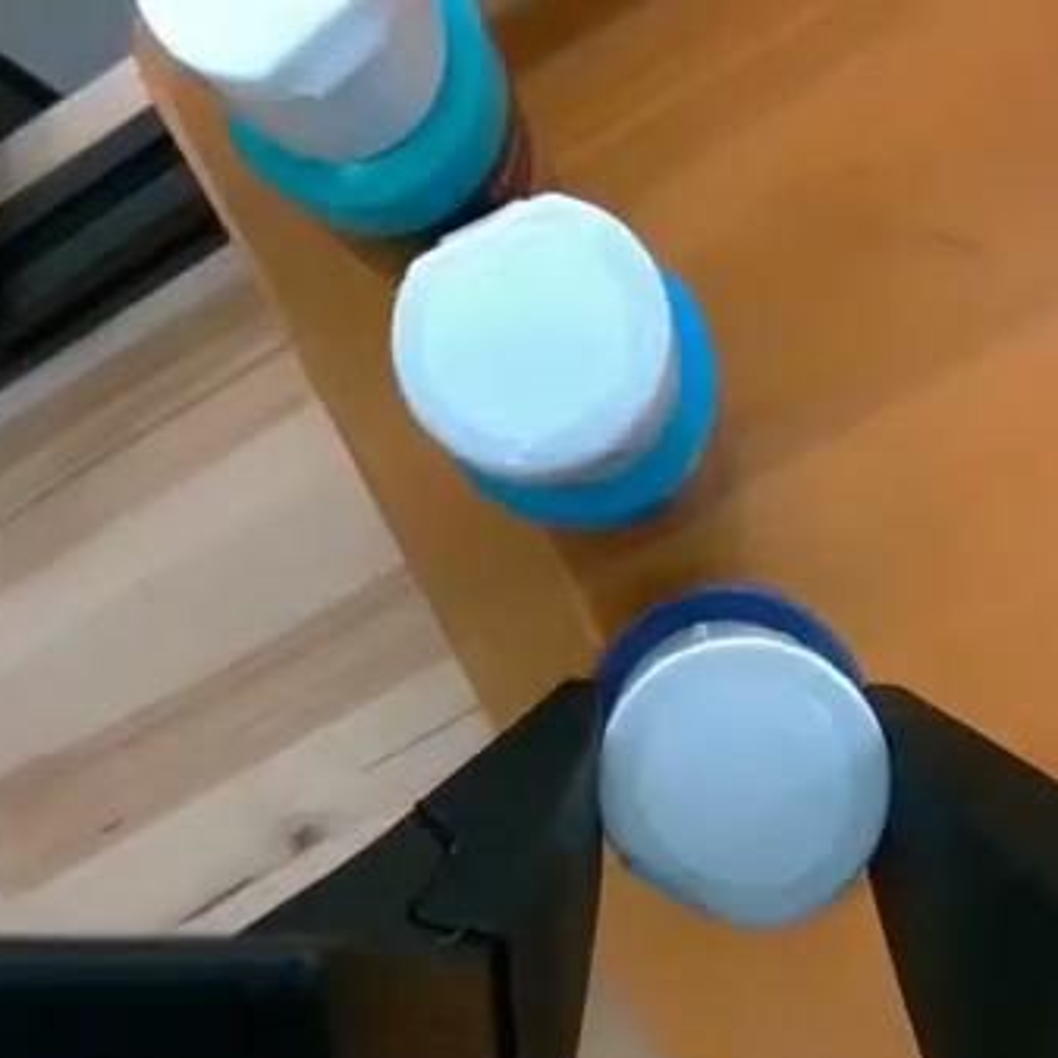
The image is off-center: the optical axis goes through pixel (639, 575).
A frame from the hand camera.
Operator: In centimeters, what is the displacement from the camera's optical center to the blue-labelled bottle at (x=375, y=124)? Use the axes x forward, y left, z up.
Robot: (10.6, 2.7, 4.7)
